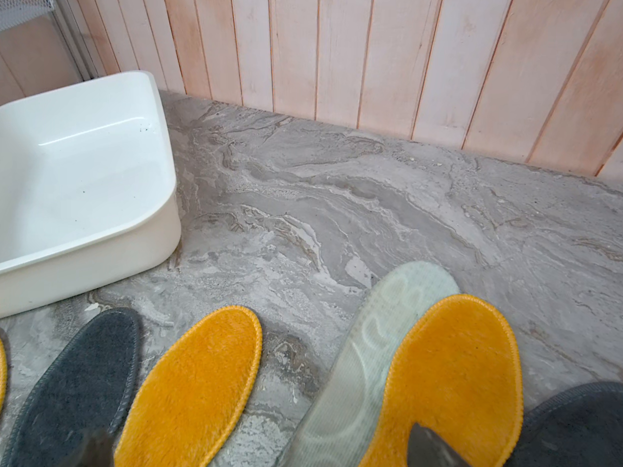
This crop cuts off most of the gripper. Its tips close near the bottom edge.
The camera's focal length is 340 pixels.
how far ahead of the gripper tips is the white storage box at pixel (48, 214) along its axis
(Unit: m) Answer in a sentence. The approach depth from the fingertips to the white storage box at pixel (48, 214) is about 0.328 m.
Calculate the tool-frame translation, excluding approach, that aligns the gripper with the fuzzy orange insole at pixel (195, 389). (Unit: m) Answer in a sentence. Aligning the claw with the fuzzy orange insole at pixel (195, 389) in the gripper frame takes 0.053 m left and 0.106 m down.
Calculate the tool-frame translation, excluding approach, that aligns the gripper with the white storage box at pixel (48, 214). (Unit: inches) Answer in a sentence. The in-plane displacement from the gripper axis to the white storage box at pixel (48, 214) amounts to 10.6 in left and 2.1 in down.
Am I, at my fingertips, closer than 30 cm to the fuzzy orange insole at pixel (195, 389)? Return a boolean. True
